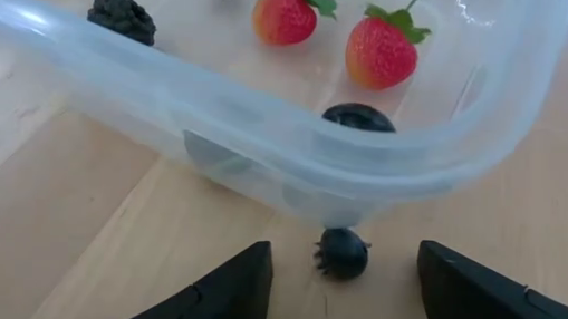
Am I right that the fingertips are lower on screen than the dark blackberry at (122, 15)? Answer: yes
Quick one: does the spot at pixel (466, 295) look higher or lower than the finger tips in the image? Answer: lower
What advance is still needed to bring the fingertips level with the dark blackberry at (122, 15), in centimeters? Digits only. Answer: 5.5
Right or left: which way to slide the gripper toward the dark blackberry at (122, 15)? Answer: left
